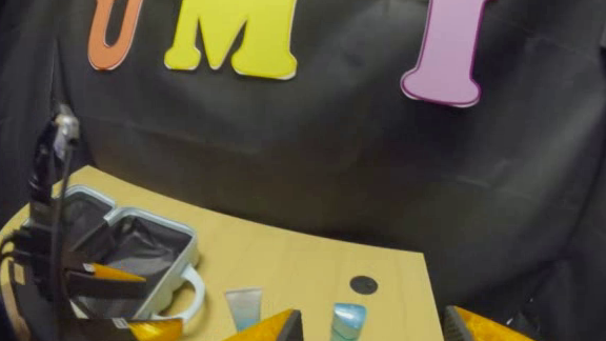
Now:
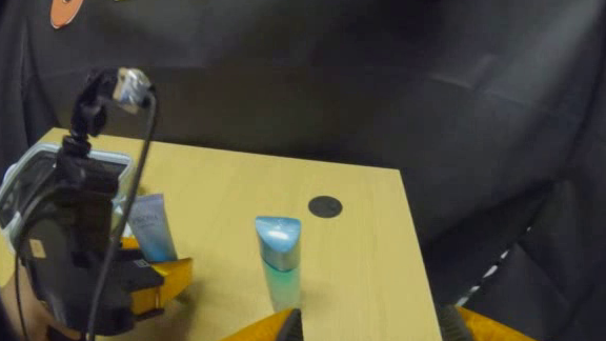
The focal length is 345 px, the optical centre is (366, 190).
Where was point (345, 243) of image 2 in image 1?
[381, 316]
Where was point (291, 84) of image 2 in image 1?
[337, 178]
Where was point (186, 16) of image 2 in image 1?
[243, 104]
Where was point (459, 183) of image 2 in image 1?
[473, 265]
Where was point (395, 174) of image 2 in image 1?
[420, 256]
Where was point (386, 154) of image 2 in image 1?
[414, 238]
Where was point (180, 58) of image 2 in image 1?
[236, 142]
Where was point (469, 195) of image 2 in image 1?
[481, 275]
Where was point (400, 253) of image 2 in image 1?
[422, 326]
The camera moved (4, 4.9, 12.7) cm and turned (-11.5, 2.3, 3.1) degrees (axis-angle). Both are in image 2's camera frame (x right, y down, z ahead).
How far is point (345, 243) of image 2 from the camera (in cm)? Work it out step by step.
In image 1: (381, 316)
Lens distortion: too large to triangulate
Depth by eye ≈ 50.1 cm
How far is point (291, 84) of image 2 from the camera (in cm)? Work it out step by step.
In image 1: (337, 178)
Lens distortion: too large to triangulate
Depth by eye ≈ 61.5 cm
